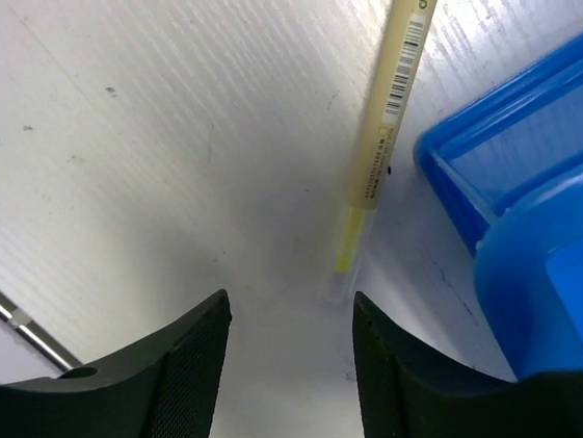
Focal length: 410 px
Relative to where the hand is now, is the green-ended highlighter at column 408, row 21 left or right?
right
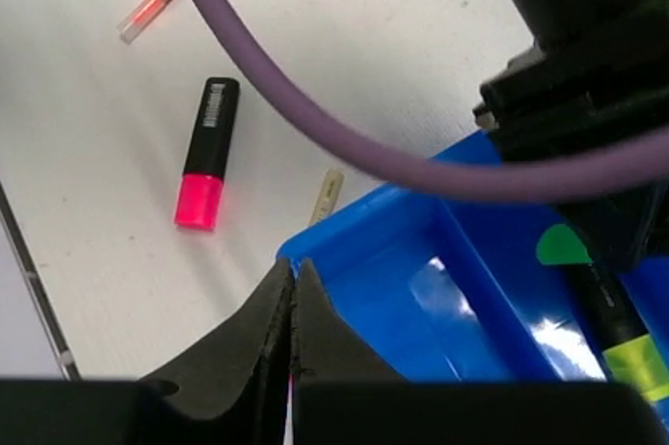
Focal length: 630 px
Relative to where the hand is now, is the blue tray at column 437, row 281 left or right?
right
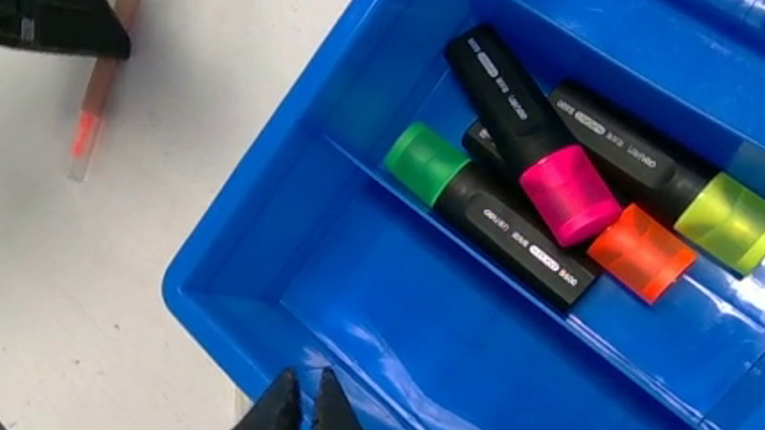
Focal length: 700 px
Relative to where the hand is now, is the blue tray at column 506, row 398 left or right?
right
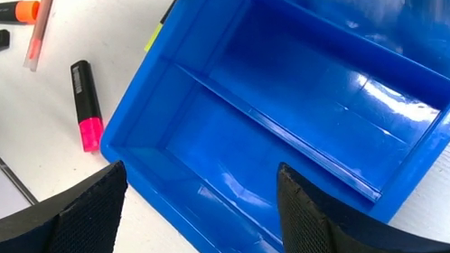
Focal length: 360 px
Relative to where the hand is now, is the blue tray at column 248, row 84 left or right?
right
